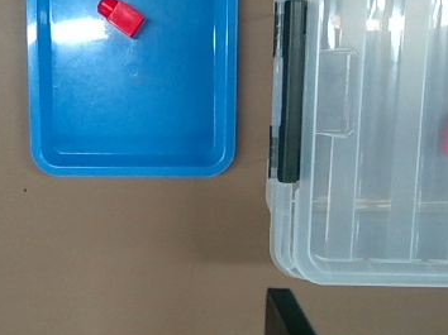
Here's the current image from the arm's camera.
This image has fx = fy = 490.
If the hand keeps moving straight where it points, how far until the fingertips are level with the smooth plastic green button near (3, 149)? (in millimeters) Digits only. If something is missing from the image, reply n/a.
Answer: n/a
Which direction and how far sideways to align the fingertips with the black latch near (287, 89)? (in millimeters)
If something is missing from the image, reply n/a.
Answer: 142 right
